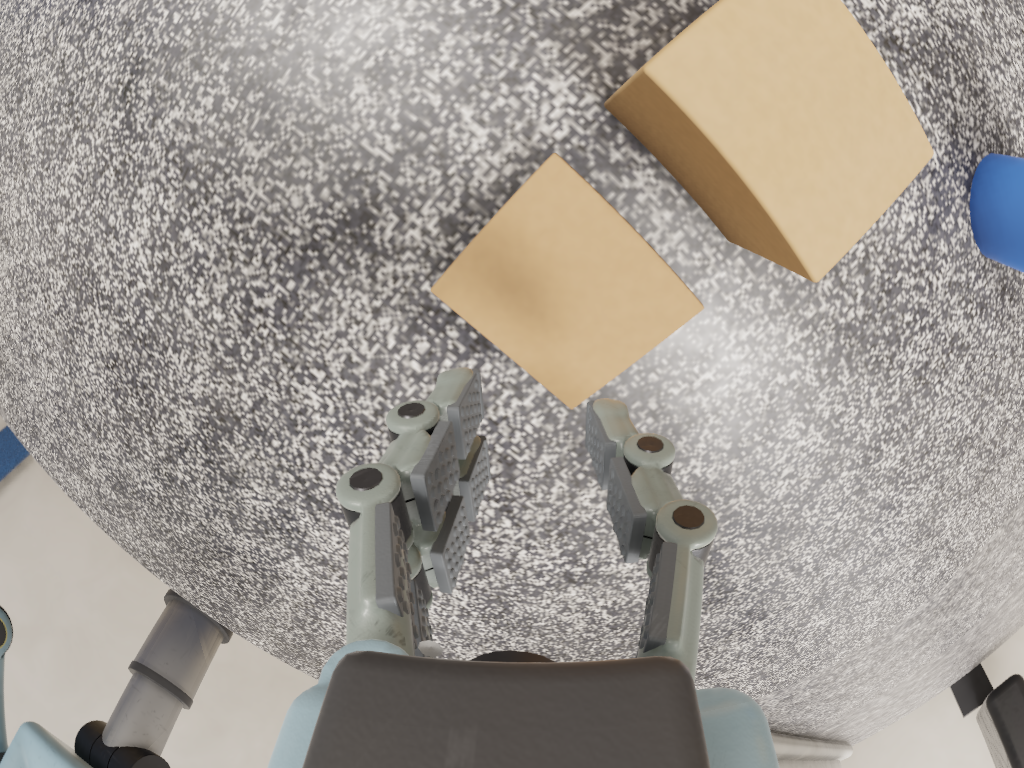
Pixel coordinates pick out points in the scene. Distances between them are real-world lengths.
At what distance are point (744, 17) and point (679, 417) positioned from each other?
0.202m

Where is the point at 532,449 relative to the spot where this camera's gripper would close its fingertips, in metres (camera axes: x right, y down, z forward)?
(0.004, 0.020, 0.110)

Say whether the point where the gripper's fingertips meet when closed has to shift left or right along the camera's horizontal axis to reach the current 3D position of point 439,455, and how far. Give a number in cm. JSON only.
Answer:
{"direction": "left", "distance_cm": 2.5}

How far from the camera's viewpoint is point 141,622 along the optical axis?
1.308 metres

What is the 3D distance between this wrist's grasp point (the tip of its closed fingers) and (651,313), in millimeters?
79

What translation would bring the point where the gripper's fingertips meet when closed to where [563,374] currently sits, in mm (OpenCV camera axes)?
(16, -22, 62)

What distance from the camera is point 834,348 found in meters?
0.213

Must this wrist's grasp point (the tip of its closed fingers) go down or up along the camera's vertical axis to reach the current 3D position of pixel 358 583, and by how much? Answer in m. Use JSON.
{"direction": "down", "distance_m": 0.018}

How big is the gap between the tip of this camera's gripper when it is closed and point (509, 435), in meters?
0.107

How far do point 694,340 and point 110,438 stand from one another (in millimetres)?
471

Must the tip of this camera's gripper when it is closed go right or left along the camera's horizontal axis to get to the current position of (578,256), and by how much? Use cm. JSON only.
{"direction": "right", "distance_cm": 1.9}

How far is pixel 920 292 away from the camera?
19.0 centimetres

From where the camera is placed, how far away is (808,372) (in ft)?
0.726

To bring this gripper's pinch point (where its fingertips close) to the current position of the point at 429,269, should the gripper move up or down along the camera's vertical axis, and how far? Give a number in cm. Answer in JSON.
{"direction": "up", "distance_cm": 7.4}

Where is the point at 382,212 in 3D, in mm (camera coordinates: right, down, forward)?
(-62, -83, 196)

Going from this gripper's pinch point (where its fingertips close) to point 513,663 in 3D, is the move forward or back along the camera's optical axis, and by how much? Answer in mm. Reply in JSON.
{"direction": "back", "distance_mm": 112}

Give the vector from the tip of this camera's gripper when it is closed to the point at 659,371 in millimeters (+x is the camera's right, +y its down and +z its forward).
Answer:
(71, -24, 83)

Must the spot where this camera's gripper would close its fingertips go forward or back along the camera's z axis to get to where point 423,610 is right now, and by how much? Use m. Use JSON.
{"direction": "back", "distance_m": 0.048}

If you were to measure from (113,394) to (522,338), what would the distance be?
33.9cm

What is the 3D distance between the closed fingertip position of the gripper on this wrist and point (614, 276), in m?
0.077
